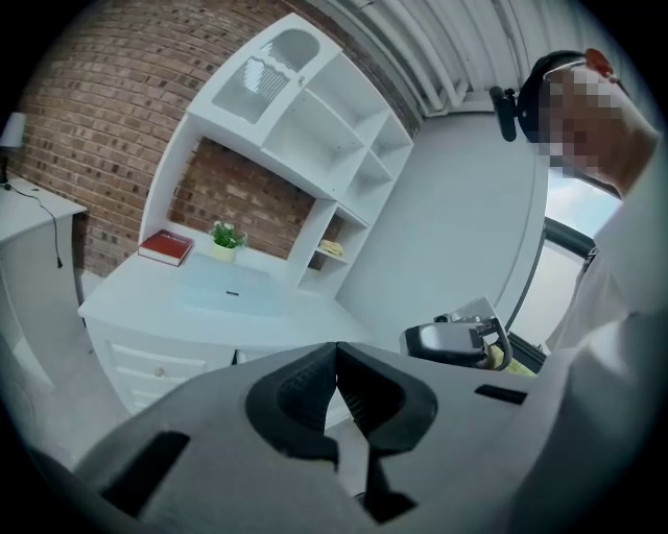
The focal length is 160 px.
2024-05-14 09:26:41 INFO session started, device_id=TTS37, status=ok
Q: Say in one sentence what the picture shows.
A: The picture shows a tilted wide-angle view of a room with a white desk and shelf unit against a brick wall, with a gripper in front and a person at the right.
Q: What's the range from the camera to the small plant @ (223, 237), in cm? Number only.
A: 63
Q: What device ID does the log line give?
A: TTS37
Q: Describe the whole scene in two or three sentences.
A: A white desk with a tall shelf unit stands against a brick wall, holding a red book and a small green plant in a pot. A person wearing something dark on their head is at the right, near a window. The jaws of a black gripper fill the lower middle of the view, and the corners are dark from the wide lens.
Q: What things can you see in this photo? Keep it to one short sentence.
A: I can see a white desk with shelves, a red book, a potted plant, a lamp, a brick wall, a person and a black gripper.
